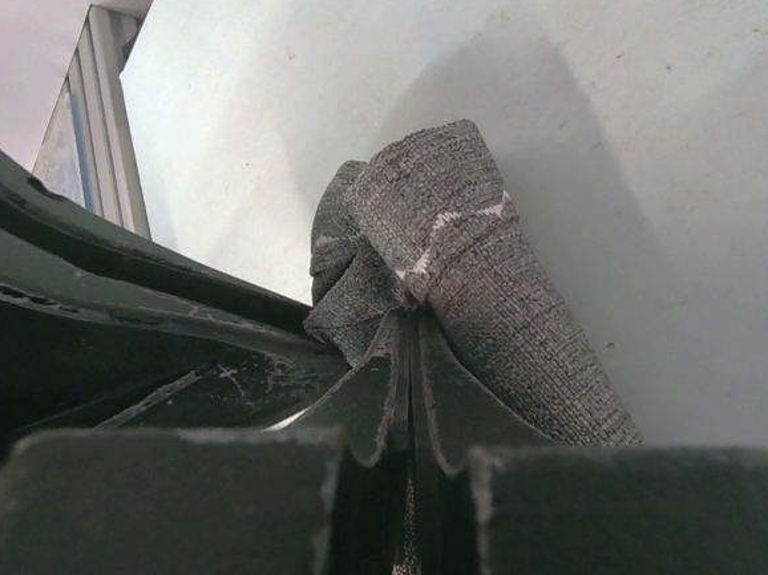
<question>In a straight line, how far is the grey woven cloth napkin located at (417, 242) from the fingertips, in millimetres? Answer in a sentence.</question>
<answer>The gap from the gripper tips to the grey woven cloth napkin located at (417, 242) is around 42 mm.</answer>
